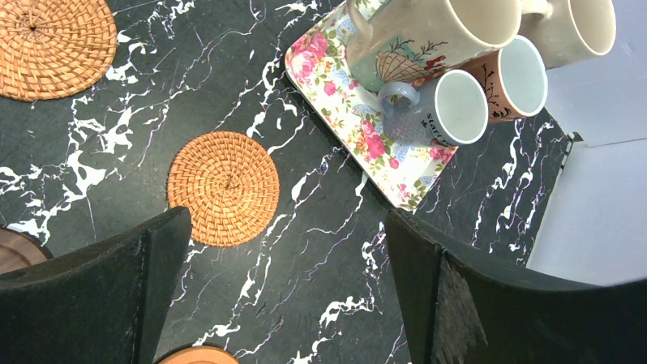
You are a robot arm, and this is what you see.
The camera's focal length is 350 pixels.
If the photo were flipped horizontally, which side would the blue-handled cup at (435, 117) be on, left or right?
left
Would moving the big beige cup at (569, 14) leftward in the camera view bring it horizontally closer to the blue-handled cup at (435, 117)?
yes
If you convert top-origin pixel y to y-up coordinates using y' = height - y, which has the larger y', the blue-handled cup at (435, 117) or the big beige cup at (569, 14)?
the big beige cup
